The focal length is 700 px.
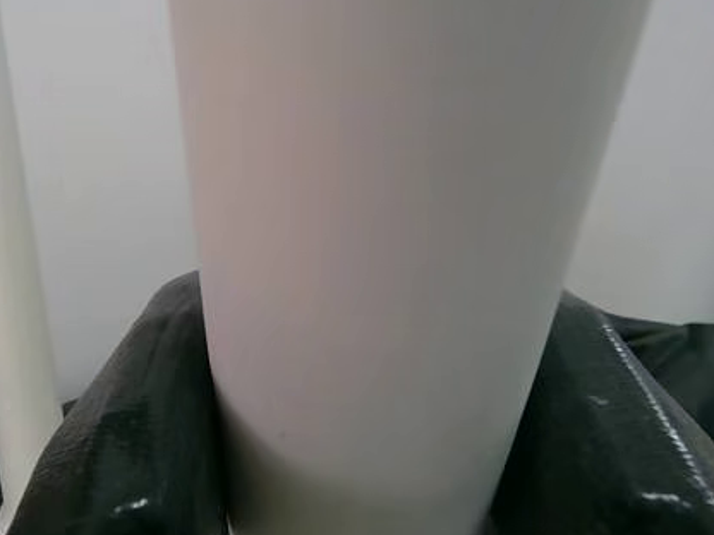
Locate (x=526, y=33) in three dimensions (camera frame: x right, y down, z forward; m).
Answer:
(0.013, -0.018, 0.056)

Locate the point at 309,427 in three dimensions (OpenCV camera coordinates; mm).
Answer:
(-4, 14, 62)

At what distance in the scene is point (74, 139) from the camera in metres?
0.409

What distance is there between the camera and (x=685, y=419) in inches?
2.48

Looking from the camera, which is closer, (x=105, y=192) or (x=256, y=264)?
(x=256, y=264)

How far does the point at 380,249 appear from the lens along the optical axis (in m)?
0.054

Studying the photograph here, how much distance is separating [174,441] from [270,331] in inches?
0.50

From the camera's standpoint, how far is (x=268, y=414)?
6.4 centimetres

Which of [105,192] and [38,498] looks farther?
[105,192]

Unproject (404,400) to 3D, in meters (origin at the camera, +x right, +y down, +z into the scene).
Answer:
(0.004, 0.011, 0.059)

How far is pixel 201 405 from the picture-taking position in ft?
0.216

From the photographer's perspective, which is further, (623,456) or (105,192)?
(105,192)

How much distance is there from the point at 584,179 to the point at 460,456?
27mm

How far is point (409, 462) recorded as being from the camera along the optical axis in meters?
0.063

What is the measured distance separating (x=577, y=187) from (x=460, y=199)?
0.010 metres

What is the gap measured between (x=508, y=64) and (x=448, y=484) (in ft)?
0.123

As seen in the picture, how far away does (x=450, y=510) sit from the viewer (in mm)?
69

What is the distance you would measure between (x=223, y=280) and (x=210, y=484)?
0.021 metres

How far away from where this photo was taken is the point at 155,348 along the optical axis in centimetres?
6.7

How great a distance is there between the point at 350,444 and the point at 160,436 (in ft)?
0.054

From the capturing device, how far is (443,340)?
5.7 cm
